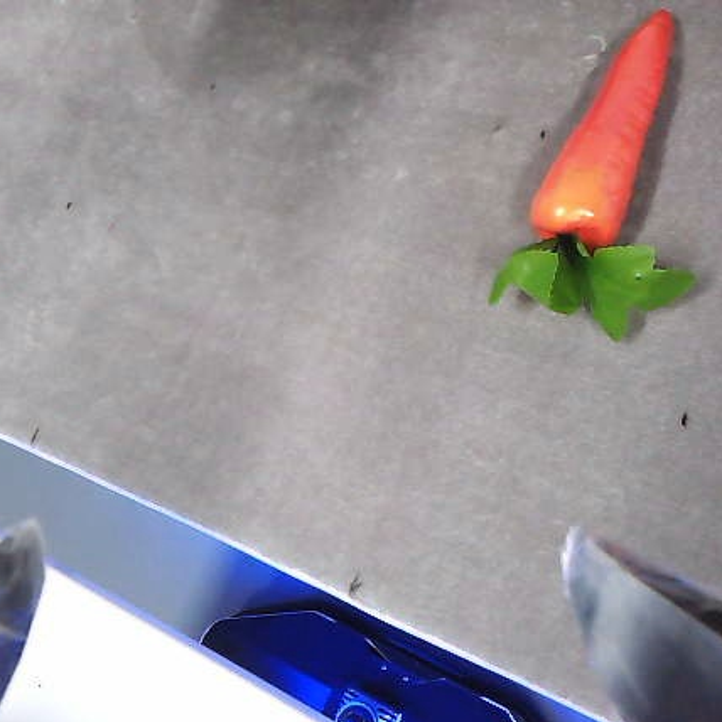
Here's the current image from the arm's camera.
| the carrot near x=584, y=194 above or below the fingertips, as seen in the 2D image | above |
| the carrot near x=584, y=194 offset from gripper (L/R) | 122 millimeters to the right |
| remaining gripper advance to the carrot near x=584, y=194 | 234 millimeters |
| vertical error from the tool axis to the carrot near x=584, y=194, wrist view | 36 millimeters up |
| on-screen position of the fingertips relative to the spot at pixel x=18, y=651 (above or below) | above |
